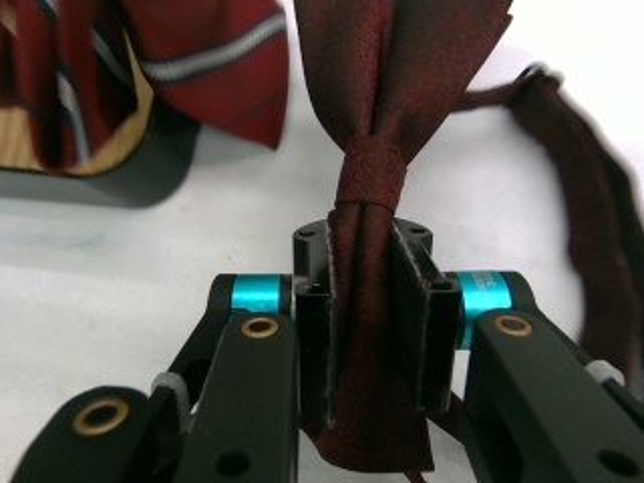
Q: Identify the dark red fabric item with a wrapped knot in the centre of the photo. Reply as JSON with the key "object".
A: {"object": "bow tie"}
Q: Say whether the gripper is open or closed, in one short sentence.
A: The gripper is closed on the dark red fabric.
Q: Need depth of the tray at [129, 168] from the camera.
A: 0.125 m
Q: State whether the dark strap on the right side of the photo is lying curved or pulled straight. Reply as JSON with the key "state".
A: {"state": "curved"}
Q: Find the real distance, not the image one, between the spot at [318, 174] and the tray at [129, 168].
A: 0.058 m
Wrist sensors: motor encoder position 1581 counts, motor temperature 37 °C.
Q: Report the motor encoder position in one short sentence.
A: The motor encoder position is 1581 counts.
